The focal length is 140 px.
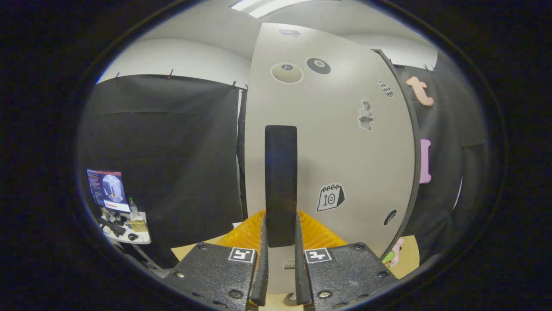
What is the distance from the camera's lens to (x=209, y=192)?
1.019 m

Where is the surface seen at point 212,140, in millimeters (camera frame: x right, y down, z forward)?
(-582, -160, 1090)

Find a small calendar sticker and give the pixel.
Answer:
[330,198]

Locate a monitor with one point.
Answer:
(108,189)

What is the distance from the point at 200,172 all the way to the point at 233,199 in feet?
1.364

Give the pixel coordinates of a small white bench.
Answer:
(129, 236)

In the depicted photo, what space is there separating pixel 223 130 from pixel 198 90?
0.534 metres

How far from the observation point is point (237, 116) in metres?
1.290

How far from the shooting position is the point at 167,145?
0.795 metres

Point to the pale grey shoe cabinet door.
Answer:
(336, 142)

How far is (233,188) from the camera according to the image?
1191mm

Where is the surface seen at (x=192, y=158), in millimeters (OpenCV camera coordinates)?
(-701, 17, 948)

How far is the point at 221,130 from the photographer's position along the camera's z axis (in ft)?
3.796

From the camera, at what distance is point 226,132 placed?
3.904 feet

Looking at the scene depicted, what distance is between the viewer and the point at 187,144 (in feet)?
3.033

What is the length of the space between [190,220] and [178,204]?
18.7 centimetres

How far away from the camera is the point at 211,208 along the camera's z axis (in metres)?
1.011

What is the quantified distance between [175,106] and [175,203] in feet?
2.923
